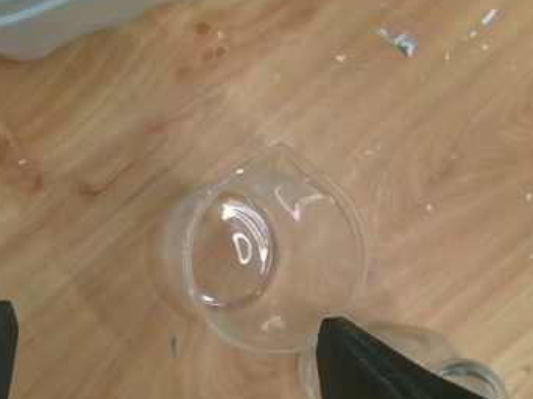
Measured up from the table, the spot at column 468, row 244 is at 0.0 inches.
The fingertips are 4.4 inches off the table.
